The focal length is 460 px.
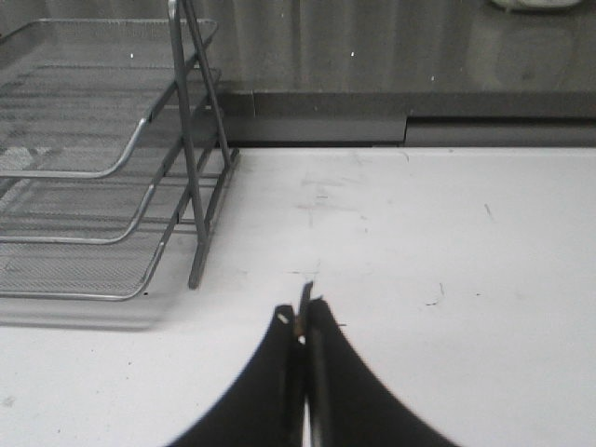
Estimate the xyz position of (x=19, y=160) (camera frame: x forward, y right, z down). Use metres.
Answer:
(0.389, -0.232, -0.044)

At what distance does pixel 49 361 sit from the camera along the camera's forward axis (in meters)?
0.414

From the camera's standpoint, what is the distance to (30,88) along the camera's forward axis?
1.690ft

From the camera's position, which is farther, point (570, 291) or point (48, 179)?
point (570, 291)

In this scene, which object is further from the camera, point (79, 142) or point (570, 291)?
point (570, 291)

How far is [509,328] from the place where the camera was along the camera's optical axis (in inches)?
17.10

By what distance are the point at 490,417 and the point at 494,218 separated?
26.9 centimetres

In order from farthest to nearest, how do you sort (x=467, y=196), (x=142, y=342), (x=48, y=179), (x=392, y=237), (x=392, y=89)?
(x=392, y=89) → (x=467, y=196) → (x=392, y=237) → (x=142, y=342) → (x=48, y=179)

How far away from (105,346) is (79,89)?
0.278m

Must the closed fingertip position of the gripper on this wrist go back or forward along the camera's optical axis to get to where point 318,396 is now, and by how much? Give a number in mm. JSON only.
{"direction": "back", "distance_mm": 41}

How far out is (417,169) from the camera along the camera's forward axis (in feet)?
2.168

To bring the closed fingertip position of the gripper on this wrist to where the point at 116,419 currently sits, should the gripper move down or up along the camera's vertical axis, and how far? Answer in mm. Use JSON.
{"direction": "down", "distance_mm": 133}

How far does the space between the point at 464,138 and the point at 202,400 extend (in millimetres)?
531

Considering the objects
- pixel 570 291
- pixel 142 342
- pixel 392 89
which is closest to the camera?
pixel 142 342

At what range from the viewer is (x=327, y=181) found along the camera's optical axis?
2.097 feet

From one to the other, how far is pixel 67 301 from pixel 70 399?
0.388 feet

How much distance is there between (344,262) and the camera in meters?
0.510

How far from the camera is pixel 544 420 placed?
36.3 centimetres

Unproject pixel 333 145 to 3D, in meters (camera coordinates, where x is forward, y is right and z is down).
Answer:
(0.711, 0.060, -0.104)

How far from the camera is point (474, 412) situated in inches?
14.54

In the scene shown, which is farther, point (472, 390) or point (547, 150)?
point (547, 150)

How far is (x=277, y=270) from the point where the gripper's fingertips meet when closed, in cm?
38.7

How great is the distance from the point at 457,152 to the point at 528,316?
12.38 inches

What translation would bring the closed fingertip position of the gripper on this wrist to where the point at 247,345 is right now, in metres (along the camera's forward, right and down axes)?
(0.309, -0.047, 0.090)

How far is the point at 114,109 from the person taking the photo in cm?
46.1

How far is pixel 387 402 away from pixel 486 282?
45.2 cm

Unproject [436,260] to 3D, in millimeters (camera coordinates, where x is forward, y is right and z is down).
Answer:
(510, 156, 53)
